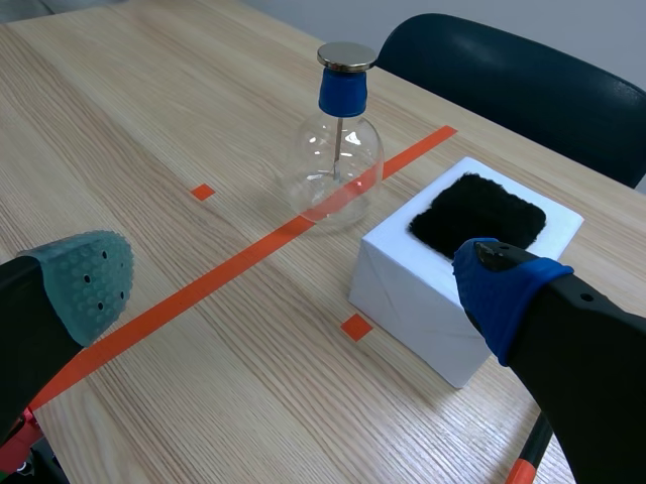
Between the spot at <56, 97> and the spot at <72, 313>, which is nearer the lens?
spot at <72, 313>
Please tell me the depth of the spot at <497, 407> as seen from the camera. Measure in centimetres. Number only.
28.5
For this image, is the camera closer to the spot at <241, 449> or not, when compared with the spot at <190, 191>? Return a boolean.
True
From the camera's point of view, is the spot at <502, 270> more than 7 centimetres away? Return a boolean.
True
